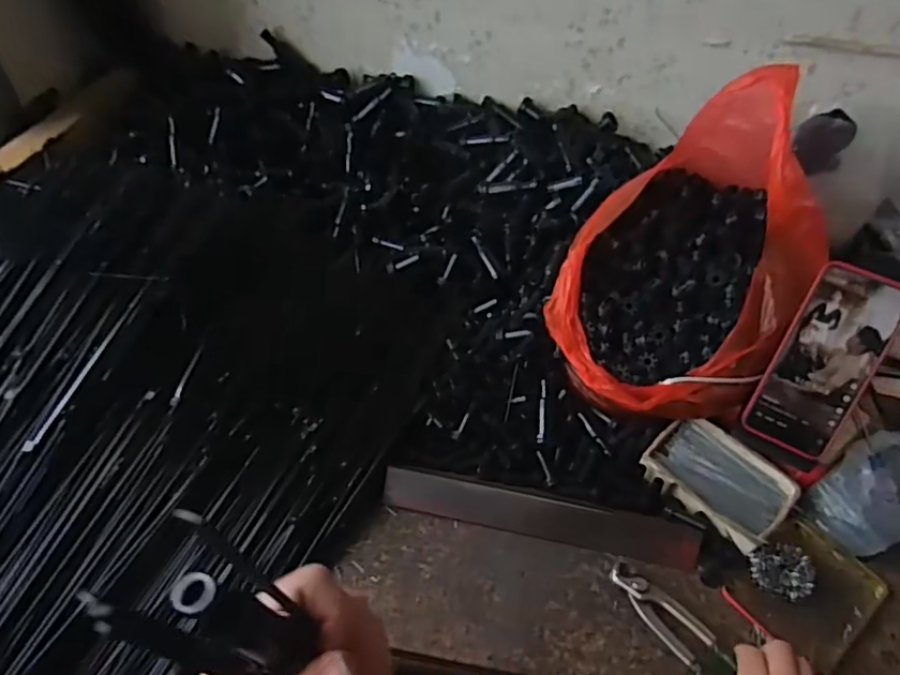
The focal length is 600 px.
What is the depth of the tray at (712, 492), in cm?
56.5
